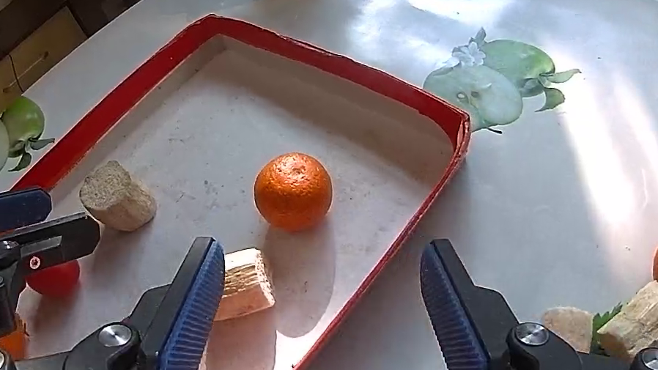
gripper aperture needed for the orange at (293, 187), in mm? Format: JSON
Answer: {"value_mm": 35}
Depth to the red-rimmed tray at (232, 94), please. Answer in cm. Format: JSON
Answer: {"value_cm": 28.9}
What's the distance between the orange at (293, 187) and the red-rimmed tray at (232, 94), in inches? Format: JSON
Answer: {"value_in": 4.4}
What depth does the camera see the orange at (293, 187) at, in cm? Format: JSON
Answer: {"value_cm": 19.8}
